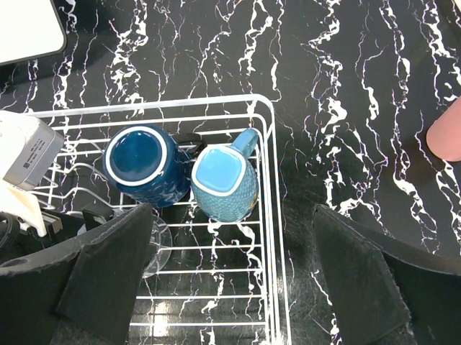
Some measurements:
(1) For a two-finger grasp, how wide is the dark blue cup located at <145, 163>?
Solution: 10.7 cm
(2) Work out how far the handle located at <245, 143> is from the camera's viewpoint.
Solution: 31.1 cm
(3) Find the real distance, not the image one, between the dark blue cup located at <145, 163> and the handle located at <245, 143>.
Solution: 11.3 cm
